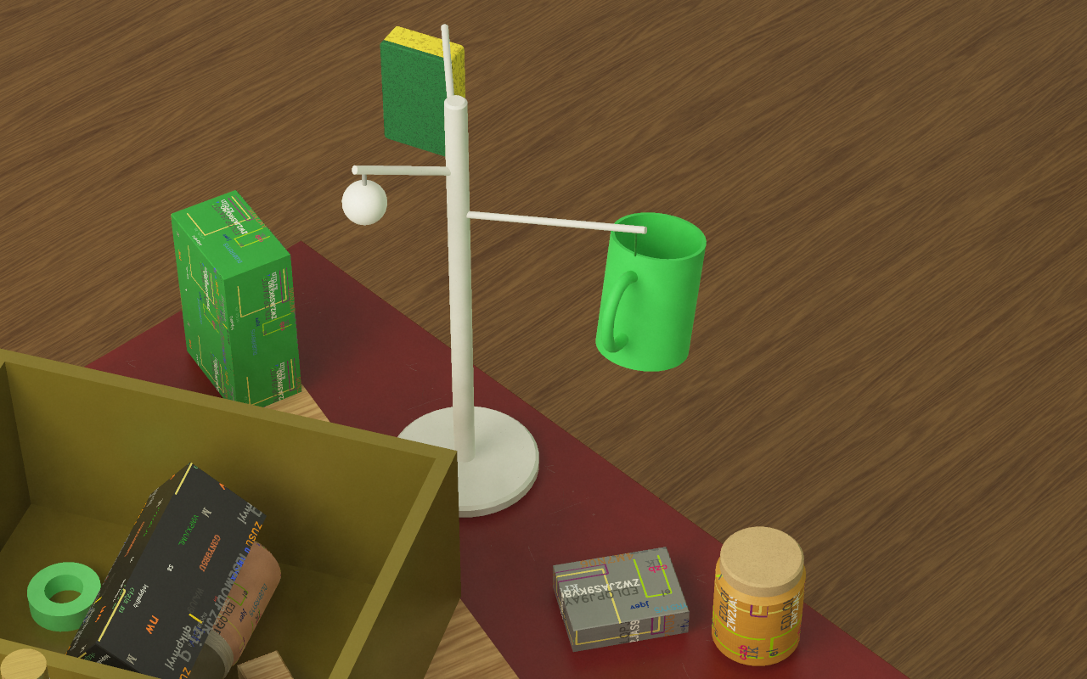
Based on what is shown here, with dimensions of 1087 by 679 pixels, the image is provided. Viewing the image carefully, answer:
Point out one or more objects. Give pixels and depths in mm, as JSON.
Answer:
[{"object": "sponge", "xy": [418, 87], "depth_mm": 2240}, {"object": "jar", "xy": [758, 596], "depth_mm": 2079}]

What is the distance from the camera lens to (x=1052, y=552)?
330.9cm

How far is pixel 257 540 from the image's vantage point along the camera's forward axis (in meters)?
2.205

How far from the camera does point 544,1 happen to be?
419.8cm

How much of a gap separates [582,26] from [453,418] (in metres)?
1.970

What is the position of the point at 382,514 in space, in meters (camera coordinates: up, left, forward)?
(-0.142, 0.131, 2.136)

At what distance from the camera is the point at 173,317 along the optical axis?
8.045 feet

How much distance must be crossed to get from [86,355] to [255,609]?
1520mm

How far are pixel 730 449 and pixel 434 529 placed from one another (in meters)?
1.425

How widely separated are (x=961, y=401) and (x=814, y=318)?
0.813 ft

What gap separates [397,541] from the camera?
2006 mm

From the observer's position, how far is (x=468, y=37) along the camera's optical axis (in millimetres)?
4124

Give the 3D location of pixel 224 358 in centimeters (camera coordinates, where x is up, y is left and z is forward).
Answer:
(-1.7, 28.1, 232.1)

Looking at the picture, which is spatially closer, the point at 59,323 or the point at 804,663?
the point at 804,663

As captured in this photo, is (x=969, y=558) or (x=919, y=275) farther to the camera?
(x=919, y=275)

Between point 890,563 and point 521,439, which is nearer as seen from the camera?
point 521,439

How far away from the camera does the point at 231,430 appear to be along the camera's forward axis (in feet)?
6.971

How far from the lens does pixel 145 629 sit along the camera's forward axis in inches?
77.86
